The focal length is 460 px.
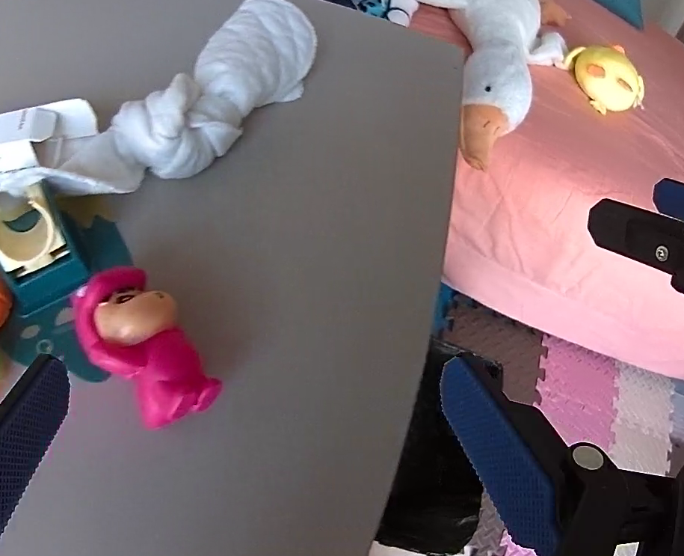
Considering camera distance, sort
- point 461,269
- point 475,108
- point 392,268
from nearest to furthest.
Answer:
point 392,268
point 475,108
point 461,269

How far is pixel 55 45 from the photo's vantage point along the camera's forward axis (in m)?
0.260

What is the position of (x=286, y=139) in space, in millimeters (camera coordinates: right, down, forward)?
(-31, -80, 259)

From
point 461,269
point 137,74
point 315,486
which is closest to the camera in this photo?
point 315,486

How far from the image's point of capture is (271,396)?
18.8 cm

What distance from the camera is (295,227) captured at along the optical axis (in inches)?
9.09

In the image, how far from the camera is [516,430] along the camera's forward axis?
83 millimetres

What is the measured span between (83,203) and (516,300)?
101.3 centimetres

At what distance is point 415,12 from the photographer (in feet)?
2.882

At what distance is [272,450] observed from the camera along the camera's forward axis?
17.8cm

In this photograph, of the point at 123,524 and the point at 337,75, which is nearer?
the point at 123,524

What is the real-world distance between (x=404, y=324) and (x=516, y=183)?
68.4 centimetres

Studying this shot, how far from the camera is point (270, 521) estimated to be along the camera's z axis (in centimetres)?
16.4

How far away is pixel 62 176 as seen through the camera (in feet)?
0.524

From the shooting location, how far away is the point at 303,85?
0.281m

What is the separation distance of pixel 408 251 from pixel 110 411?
0.164m

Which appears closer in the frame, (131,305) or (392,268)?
(131,305)

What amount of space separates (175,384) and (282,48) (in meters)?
0.203

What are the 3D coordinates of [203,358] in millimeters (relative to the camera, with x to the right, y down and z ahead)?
(-58, 35, 188)

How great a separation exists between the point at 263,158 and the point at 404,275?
0.328 ft

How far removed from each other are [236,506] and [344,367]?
0.250 ft

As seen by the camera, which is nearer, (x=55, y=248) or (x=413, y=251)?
(x=55, y=248)

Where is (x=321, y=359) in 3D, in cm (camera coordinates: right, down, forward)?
(-0.9, 3.6, 20.2)
